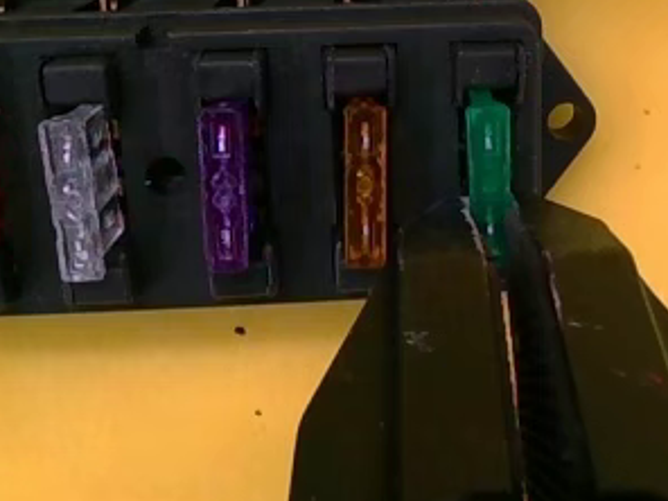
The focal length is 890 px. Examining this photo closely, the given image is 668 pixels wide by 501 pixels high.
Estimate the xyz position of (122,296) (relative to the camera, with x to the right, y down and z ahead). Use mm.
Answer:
(-26, 6, 116)

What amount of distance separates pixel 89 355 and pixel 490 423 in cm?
9.2

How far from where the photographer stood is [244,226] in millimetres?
109

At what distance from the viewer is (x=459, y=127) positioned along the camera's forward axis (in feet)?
0.345

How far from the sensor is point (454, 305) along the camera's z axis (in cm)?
7.4

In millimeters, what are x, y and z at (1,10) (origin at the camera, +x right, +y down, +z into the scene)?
(-43, -31, 116)

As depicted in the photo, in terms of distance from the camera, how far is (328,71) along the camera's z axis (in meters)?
0.103

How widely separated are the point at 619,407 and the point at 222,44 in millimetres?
64

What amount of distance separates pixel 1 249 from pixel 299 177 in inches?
1.50

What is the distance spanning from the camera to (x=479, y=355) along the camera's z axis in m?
0.068

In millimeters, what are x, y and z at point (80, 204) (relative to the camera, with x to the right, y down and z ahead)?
(-30, -6, 108)

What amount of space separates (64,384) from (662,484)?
105mm

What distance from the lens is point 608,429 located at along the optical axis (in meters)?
0.062

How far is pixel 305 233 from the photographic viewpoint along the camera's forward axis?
11.3 cm

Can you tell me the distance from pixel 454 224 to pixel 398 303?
2.3cm

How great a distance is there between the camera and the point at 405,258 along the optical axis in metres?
0.087

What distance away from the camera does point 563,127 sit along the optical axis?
121 millimetres
